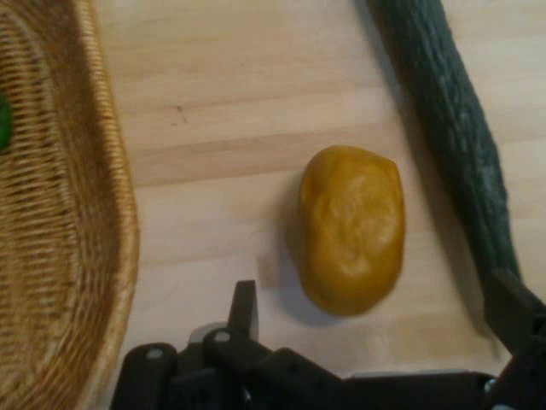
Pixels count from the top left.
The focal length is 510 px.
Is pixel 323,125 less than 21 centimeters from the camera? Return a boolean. false
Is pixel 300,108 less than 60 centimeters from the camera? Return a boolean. true
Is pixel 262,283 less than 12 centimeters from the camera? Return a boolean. false
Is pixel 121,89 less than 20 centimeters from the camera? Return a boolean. false
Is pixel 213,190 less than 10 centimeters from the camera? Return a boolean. false
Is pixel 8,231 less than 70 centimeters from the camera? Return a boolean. true
